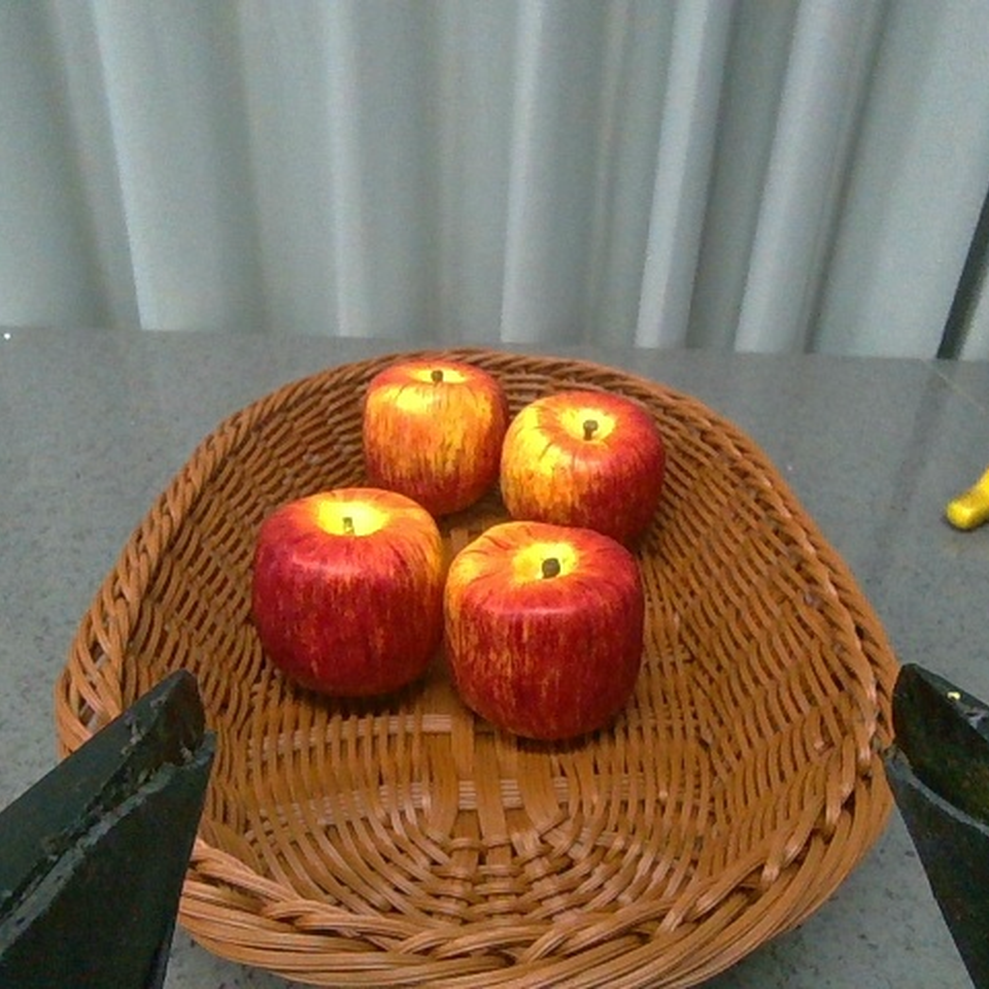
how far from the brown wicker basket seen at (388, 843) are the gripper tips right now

16.3 cm

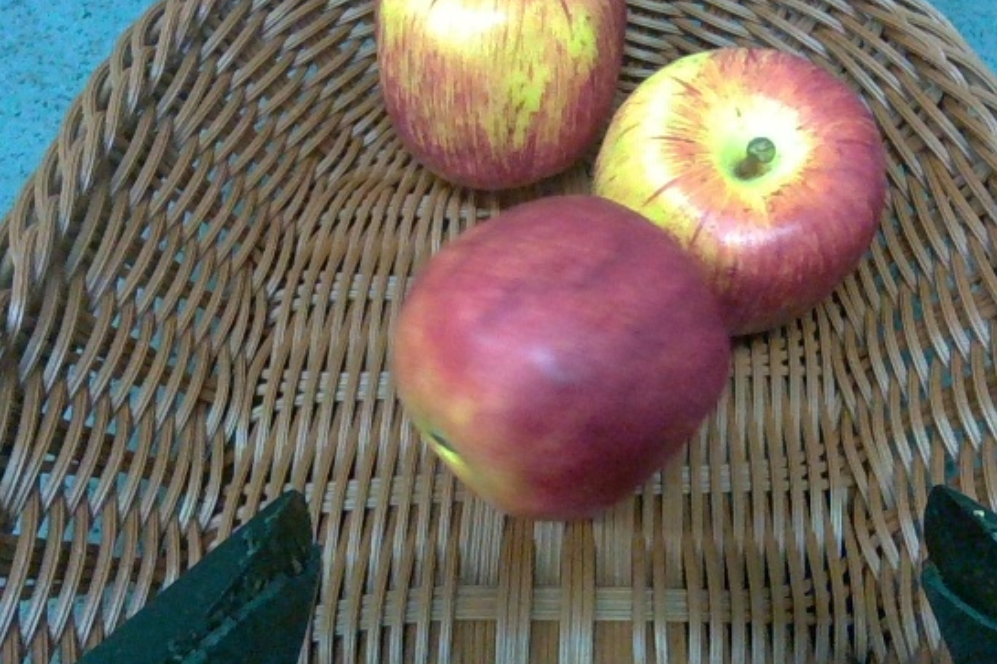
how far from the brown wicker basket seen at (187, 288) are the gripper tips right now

14.1 cm

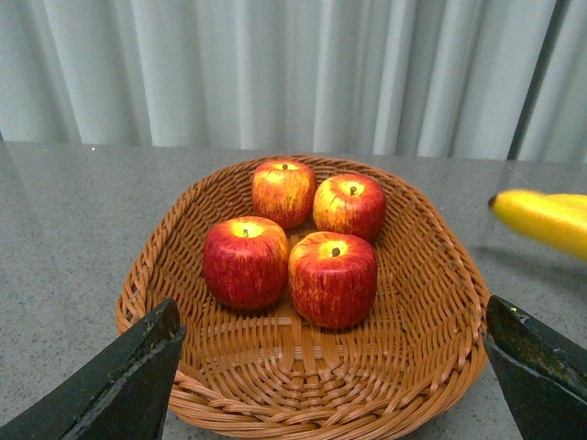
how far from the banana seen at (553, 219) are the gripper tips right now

27.5 cm

